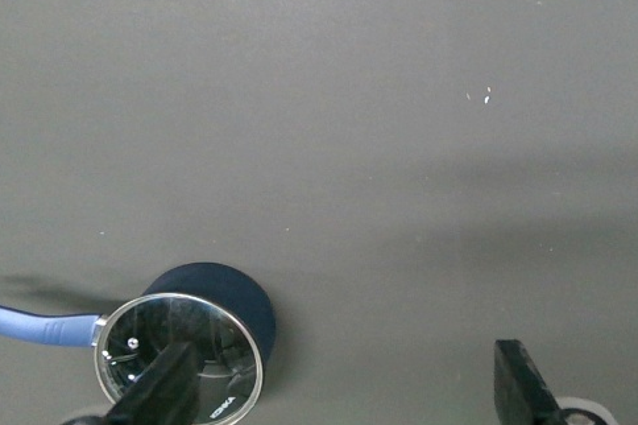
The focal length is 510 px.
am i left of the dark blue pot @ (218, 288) No.
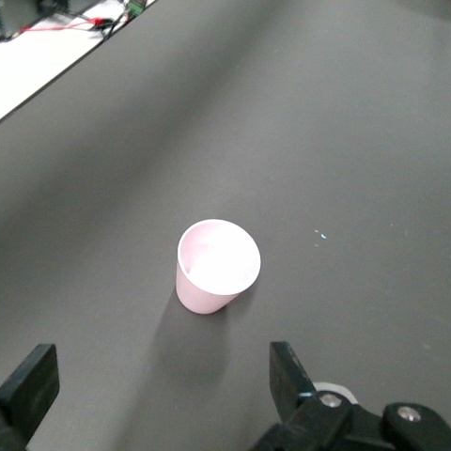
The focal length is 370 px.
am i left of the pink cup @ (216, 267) Yes.
